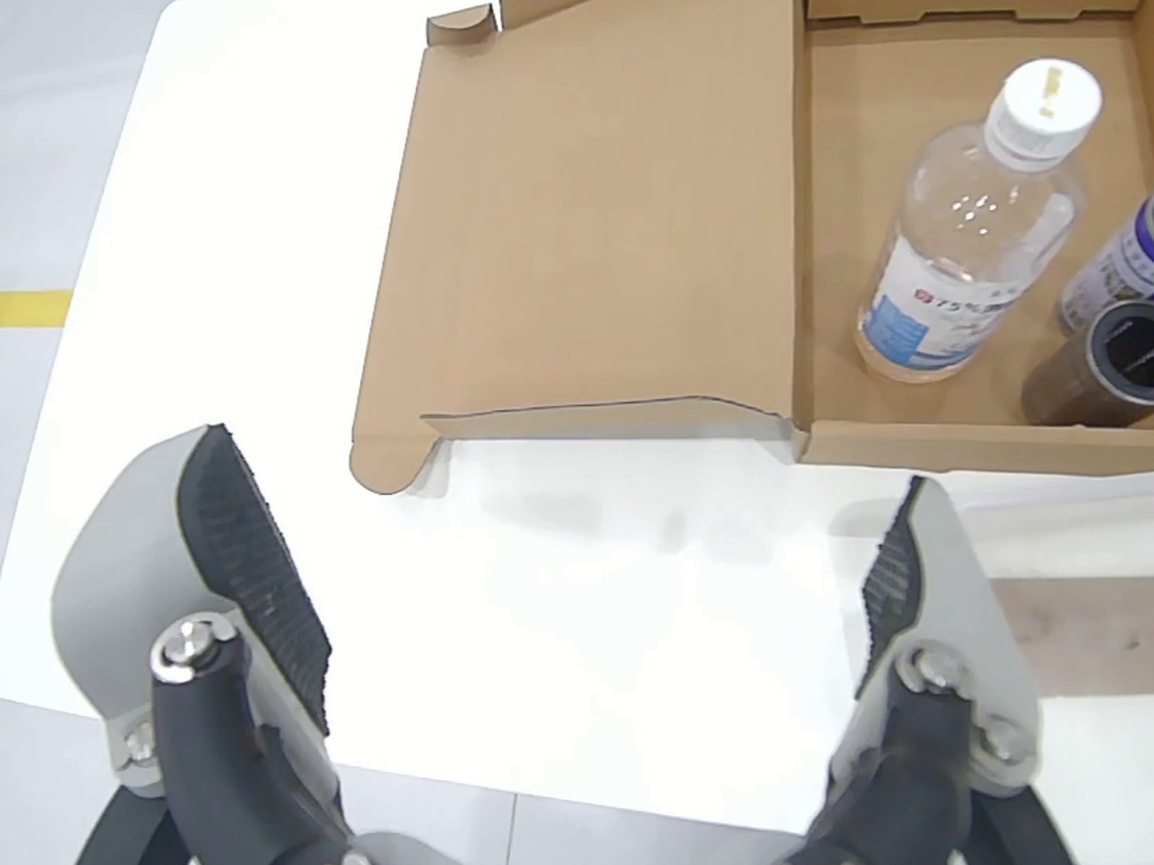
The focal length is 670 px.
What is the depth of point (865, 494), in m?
0.363
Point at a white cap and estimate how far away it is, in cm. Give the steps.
Pixel: (1049, 104)
Edges: (1002, 88), (1081, 140)
Apparent size = sqrt((1081 - 1002)**2 + (140 - 88)**2) = 95 px
Real size ~ 3.0 cm
Distance from the camera = focal length * real size / apparent size = 670 * 3.0 / 95 = 21.2 cm
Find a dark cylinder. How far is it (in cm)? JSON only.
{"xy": [1135, 359], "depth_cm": 29.7}
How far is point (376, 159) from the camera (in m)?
0.482
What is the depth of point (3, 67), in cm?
185.6
